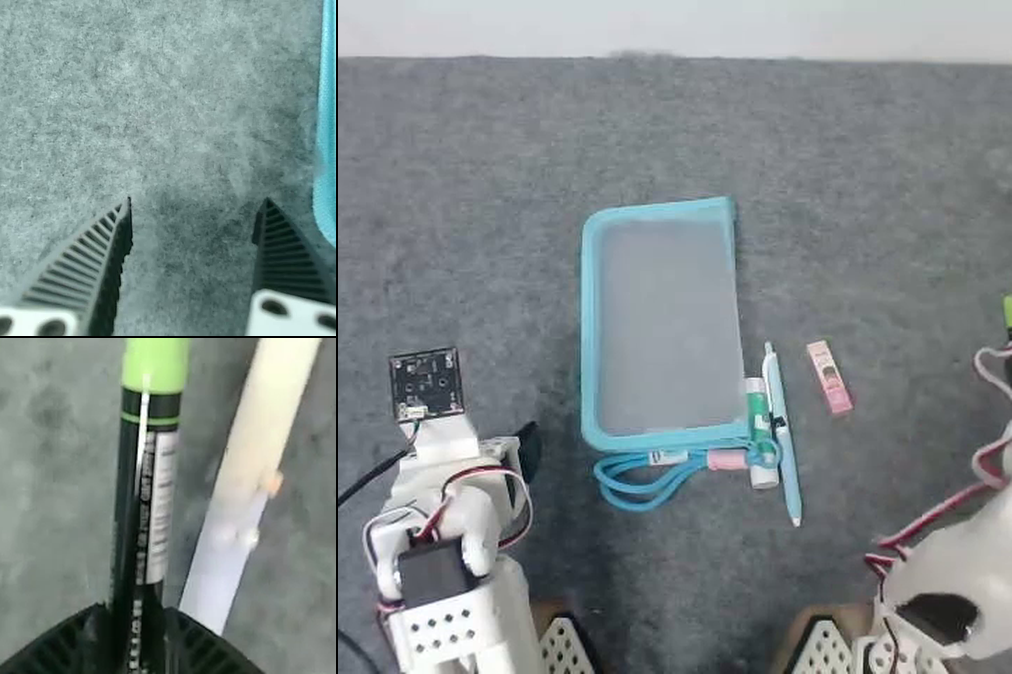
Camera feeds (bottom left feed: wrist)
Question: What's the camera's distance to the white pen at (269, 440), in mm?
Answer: 133 millimetres.

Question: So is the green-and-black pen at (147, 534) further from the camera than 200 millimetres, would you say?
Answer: No.

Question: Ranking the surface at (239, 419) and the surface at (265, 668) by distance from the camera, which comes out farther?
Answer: The surface at (265, 668).

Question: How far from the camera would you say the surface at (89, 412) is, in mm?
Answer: 140 millimetres.

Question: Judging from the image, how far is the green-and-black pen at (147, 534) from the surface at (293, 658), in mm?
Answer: 69 millimetres.

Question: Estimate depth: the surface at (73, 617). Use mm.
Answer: 120 millimetres.

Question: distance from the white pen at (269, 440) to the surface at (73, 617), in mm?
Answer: 57 millimetres.

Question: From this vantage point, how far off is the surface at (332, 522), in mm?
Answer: 149 millimetres.

